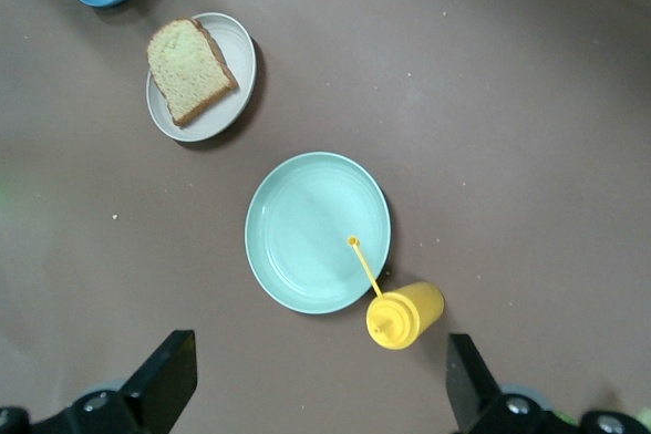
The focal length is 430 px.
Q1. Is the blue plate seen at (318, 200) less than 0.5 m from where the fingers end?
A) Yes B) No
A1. A)

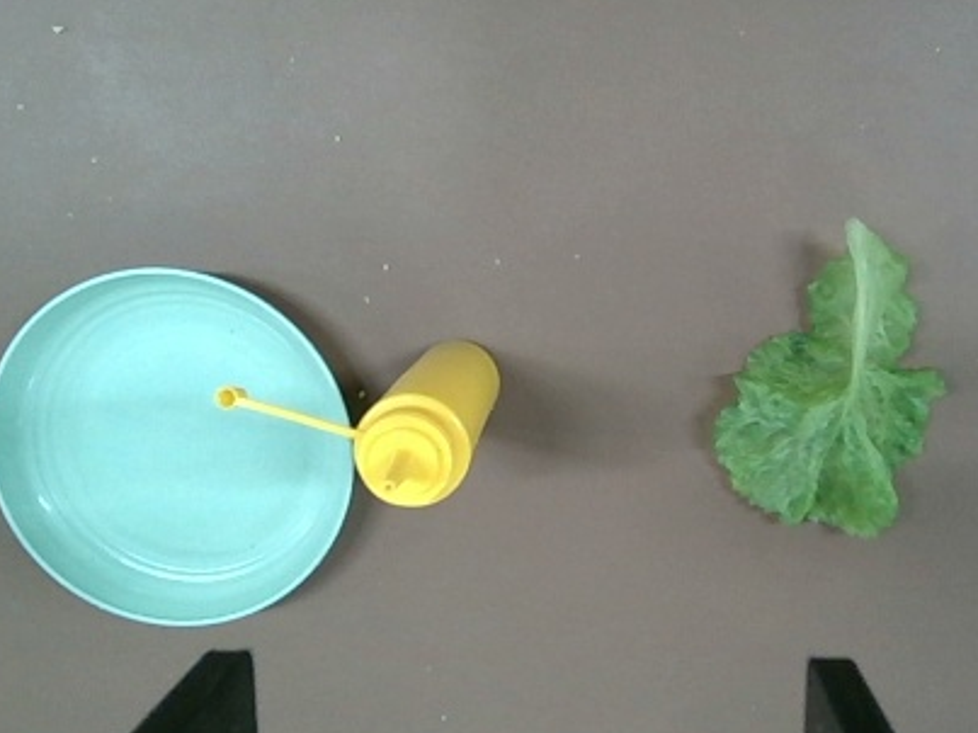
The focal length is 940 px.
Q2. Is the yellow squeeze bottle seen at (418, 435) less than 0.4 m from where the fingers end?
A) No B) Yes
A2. B)

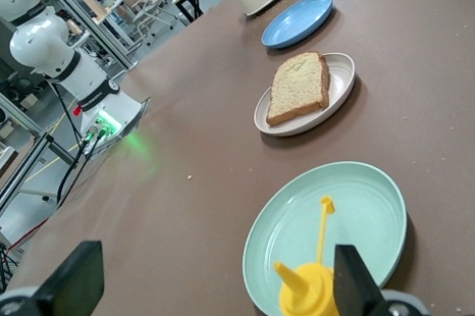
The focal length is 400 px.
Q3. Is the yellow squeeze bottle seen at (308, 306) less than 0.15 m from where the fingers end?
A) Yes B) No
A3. A)

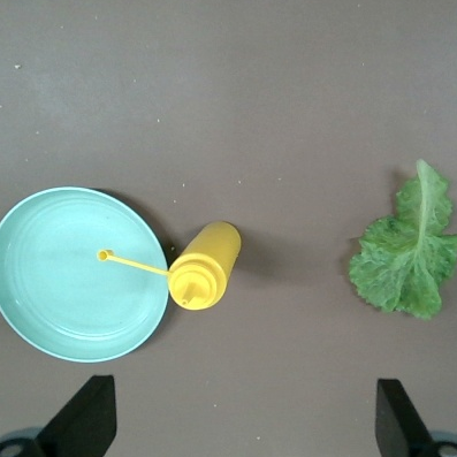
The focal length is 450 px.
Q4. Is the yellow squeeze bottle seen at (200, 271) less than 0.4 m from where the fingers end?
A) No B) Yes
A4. B)

